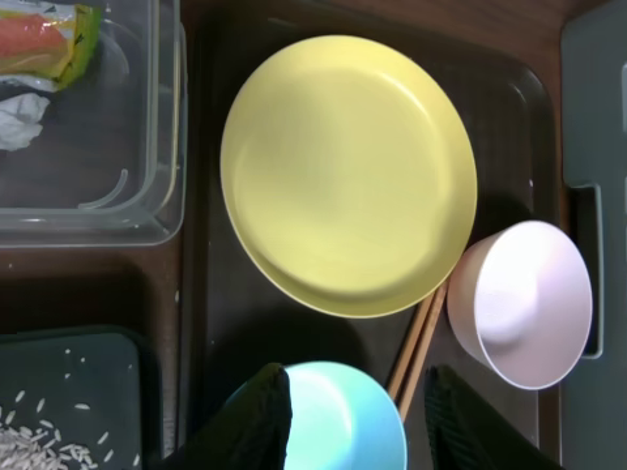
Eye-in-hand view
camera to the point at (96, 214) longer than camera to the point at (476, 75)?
No
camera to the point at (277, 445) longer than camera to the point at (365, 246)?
No
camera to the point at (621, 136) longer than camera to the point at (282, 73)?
Yes
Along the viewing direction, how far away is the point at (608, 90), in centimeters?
33.8 centimeters
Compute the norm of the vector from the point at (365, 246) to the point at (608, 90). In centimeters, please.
25.7 centimeters
